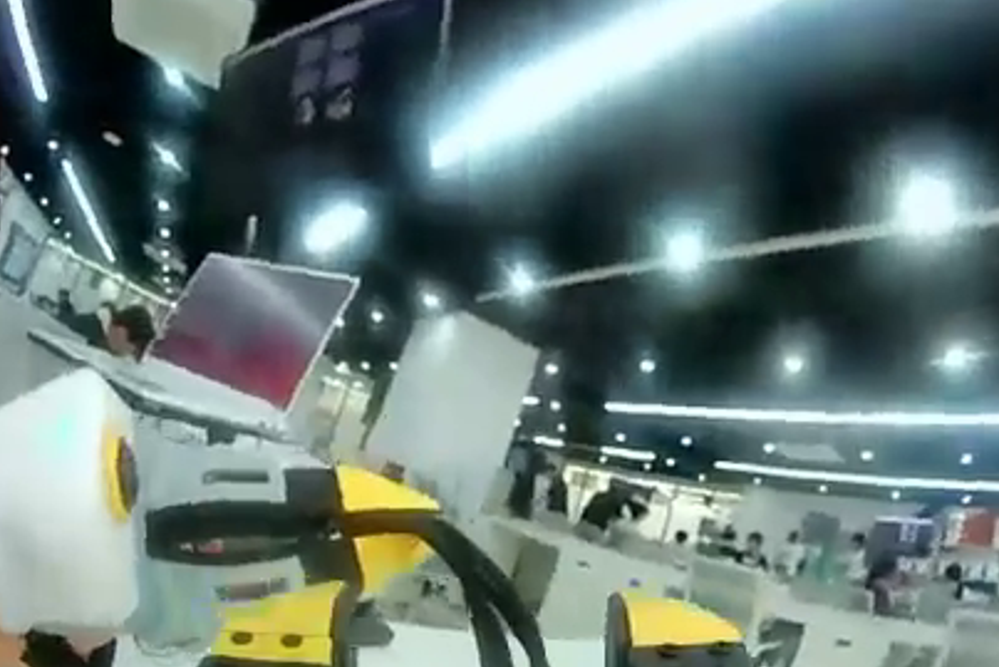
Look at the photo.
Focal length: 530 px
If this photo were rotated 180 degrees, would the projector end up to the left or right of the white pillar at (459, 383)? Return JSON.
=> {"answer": "right"}
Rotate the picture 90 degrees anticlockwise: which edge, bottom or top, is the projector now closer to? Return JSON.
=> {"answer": "bottom"}
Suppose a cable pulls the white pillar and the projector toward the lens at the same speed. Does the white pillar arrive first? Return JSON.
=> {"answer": "no"}
